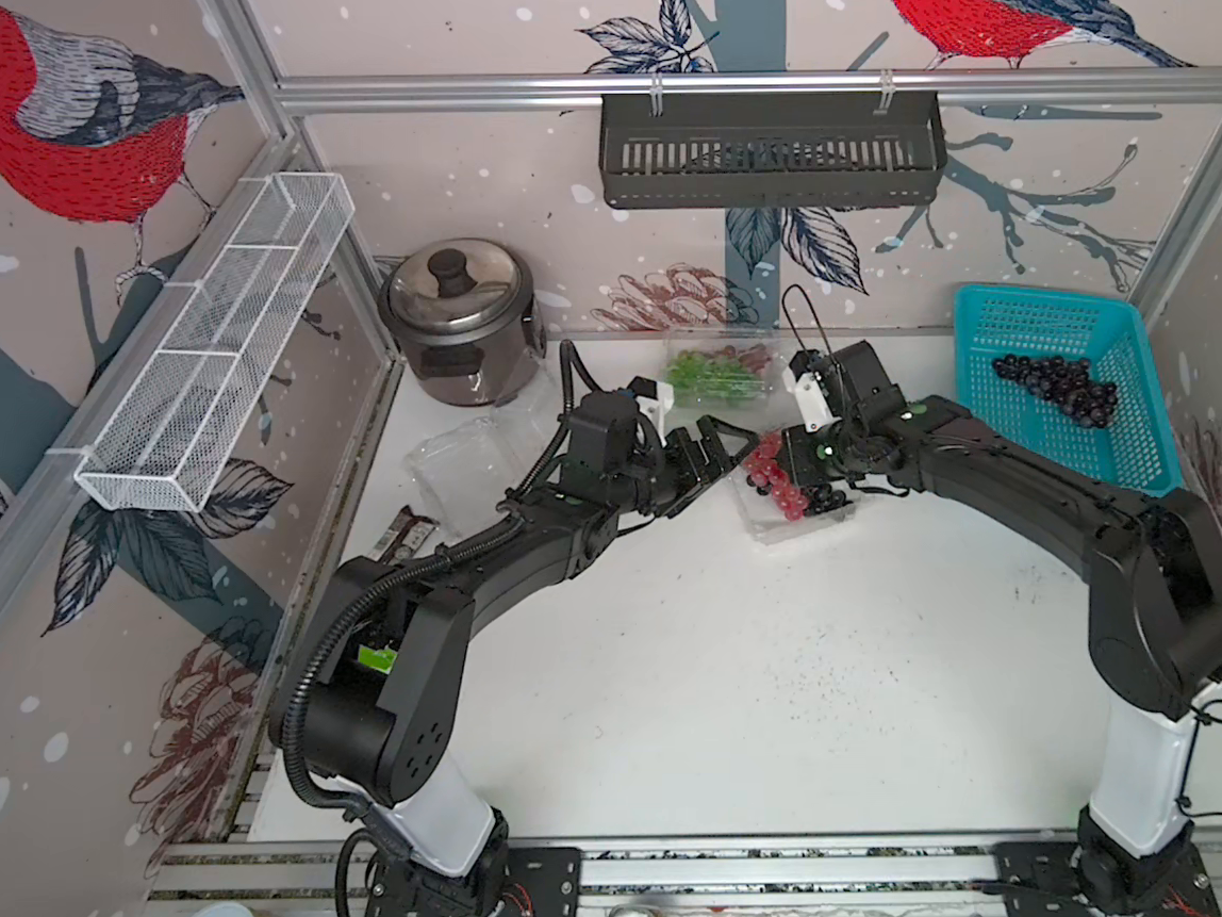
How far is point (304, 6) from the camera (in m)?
0.896
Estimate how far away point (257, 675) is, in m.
0.940
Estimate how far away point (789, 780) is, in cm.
82.4
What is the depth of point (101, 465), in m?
0.659
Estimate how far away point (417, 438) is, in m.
1.108
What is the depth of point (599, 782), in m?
0.837
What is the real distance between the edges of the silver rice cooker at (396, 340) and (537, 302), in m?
0.189
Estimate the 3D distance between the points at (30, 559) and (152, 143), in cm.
43.0
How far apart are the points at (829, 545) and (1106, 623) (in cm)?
49.7
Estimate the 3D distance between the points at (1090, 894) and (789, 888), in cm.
27.9
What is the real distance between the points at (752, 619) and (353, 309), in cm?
76.7
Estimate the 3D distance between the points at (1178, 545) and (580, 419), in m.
0.488
